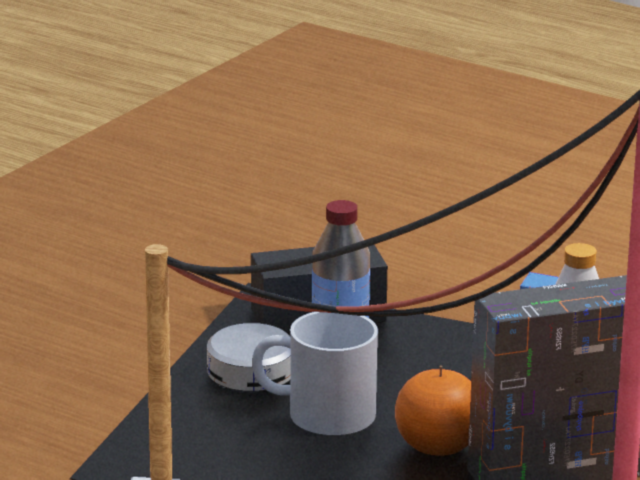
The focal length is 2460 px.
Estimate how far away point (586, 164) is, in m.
2.845
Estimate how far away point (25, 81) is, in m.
4.738
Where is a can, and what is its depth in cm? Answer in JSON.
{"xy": [238, 355], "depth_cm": 234.1}
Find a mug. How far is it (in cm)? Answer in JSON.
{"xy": [327, 372], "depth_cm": 224.8}
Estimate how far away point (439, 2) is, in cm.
515.8
